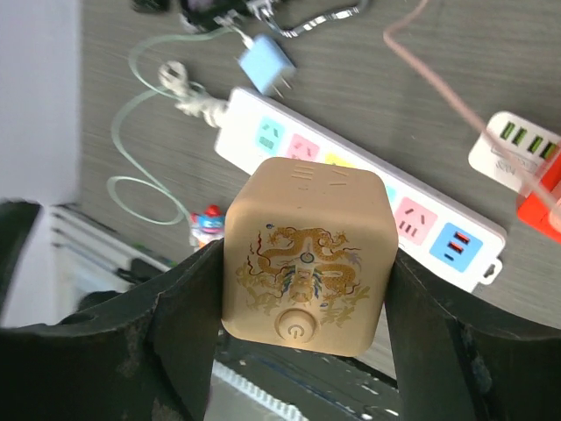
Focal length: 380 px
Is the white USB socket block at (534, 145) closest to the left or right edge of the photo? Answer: Right.
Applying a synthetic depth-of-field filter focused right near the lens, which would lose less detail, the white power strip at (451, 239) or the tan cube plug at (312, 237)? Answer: The tan cube plug.
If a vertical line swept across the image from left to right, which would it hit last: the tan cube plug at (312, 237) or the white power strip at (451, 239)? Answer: The white power strip.
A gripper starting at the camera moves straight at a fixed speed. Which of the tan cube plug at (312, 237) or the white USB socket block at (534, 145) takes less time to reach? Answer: The tan cube plug.
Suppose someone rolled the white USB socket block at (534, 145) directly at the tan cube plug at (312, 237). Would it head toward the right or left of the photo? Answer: Left.
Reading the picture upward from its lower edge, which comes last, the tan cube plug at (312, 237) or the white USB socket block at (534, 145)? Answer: The white USB socket block.
